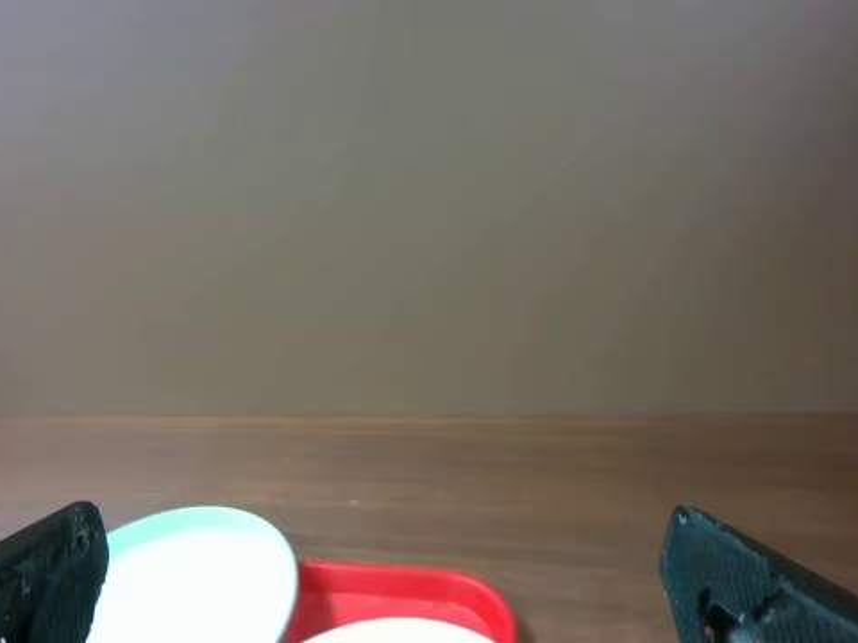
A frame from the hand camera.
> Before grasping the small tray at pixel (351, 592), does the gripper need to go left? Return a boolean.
True
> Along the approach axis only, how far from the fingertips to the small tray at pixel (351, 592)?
About 212 millimetres
